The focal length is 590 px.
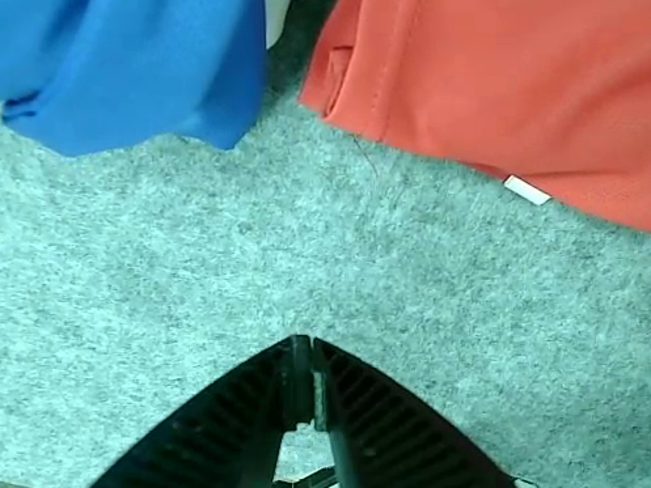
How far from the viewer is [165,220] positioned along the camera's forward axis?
199 millimetres

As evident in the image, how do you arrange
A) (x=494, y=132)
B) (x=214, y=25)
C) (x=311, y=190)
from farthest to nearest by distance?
(x=311, y=190), (x=494, y=132), (x=214, y=25)

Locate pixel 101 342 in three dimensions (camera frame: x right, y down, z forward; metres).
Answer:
(-0.083, 0.037, 0.222)

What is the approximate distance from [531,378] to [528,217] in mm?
70

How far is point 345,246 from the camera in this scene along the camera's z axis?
8.05 inches

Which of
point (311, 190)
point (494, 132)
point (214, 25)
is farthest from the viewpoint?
point (311, 190)

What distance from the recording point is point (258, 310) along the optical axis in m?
0.22

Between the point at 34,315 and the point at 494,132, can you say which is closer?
the point at 494,132

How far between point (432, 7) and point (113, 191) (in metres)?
0.11

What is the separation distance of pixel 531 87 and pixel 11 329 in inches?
7.60

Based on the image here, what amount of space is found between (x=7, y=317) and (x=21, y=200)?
0.160ft

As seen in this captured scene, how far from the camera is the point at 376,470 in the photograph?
0.298ft

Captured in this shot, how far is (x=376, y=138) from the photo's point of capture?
0.535 feet

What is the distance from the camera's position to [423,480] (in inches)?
3.46

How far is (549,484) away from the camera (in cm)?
26.1

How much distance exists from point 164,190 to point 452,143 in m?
0.09

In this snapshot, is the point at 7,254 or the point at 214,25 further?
the point at 7,254

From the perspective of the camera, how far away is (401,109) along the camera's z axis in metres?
0.16

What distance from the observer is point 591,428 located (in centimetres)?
24.6

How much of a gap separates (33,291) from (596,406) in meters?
0.22

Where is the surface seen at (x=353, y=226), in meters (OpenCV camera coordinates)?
(0.009, -0.006, 0.201)

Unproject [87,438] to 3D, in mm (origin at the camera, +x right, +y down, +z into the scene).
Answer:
(-98, 80, 246)

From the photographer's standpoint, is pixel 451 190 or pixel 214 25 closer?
pixel 214 25
